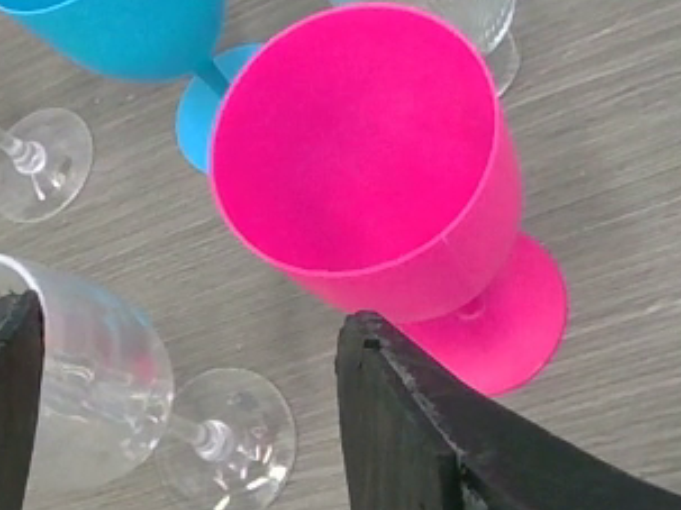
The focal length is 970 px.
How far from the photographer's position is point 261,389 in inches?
17.04

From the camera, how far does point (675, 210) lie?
1.316 feet

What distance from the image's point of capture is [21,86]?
1.786ft

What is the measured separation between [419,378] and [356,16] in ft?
0.619

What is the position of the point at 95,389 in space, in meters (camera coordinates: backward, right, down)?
(-0.287, -0.074, 0.041)

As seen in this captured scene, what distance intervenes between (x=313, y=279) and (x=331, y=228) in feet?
0.236

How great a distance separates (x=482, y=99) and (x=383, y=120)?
0.174 feet

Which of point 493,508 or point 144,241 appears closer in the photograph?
point 493,508

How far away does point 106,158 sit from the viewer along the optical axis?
50.5cm

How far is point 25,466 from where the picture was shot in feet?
0.432

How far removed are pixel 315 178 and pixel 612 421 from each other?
0.152 m

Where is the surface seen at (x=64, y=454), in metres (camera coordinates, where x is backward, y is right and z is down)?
(-0.295, -0.086, 0.062)

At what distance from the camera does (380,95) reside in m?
0.312

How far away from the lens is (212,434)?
43.2cm

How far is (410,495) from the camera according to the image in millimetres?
97

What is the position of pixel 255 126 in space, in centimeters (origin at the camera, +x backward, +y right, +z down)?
(-29.4, -2.7, -3.9)

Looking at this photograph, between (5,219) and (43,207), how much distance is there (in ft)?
0.087

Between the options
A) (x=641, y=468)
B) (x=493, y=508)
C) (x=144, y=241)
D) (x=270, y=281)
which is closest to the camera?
(x=493, y=508)

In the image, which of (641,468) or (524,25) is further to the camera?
(524,25)

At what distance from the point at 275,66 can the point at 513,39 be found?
188 millimetres

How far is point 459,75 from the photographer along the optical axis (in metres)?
0.281

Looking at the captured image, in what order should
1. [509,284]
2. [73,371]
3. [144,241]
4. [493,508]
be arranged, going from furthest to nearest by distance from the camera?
[144,241], [509,284], [73,371], [493,508]

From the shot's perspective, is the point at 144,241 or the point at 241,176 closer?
the point at 241,176
